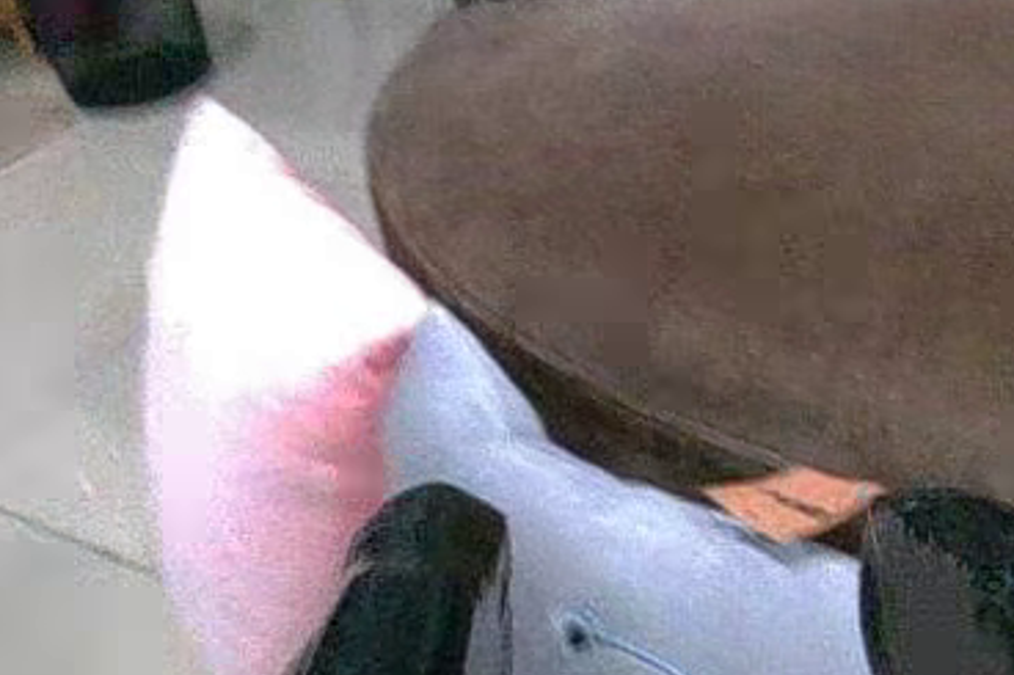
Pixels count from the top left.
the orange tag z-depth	369mm.
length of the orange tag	50mm.
